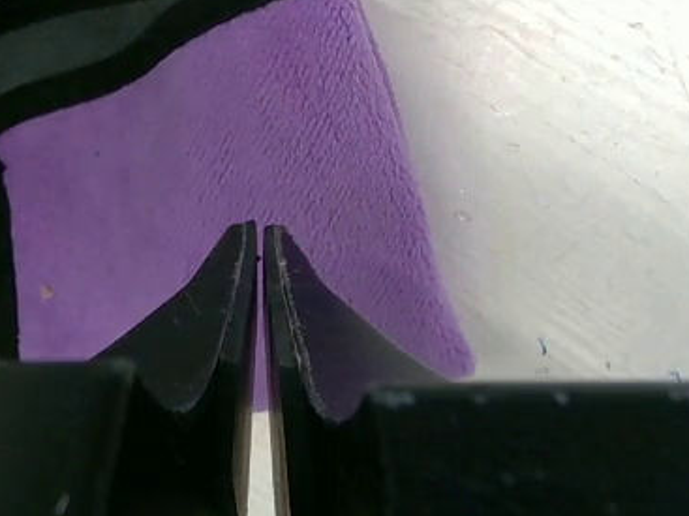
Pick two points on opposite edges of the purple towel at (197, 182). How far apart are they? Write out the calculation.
Actual size ≈ 12.8 cm
Opposite edges: (12, 250), (395, 111)
Size in the image = √((395 − 12)² + (250 − 111)²) = 407 px
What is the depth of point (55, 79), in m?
0.22
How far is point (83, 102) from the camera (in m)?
0.22
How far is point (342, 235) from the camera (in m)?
0.21
